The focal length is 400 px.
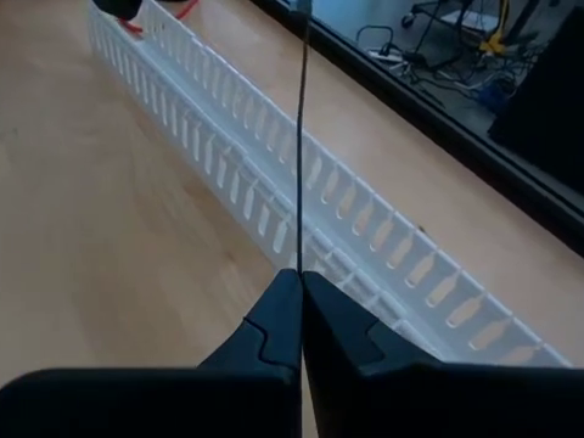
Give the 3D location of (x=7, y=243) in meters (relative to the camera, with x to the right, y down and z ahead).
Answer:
(-0.151, 0.013, 0.198)

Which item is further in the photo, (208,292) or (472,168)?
(472,168)

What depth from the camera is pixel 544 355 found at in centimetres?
18.5

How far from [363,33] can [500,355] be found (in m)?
2.578

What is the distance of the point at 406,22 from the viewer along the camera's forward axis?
2600 millimetres

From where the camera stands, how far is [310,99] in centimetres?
35.8

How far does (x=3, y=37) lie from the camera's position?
31.6 cm

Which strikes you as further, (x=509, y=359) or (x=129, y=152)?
(x=129, y=152)

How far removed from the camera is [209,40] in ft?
1.275

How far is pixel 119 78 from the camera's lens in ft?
1.008

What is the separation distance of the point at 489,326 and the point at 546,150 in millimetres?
1845

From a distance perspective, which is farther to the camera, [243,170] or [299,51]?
[299,51]

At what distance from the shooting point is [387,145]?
337 mm

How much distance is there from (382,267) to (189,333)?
0.121 m

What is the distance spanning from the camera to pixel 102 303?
0.624 ft

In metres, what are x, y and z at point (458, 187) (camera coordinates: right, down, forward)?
(0.128, -0.024, 0.321)

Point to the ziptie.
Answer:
[299,147]

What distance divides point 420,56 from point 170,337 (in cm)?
254.6
